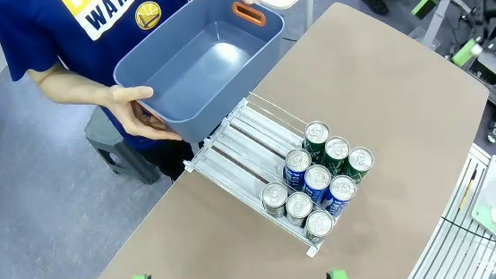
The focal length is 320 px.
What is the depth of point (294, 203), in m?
0.618
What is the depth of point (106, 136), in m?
1.441
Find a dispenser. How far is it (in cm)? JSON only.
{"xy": [241, 148], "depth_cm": 80.3}
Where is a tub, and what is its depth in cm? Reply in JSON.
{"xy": [199, 55], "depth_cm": 62.8}
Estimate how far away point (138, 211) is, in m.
1.746
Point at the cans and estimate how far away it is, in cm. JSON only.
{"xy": [317, 182], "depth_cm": 60.7}
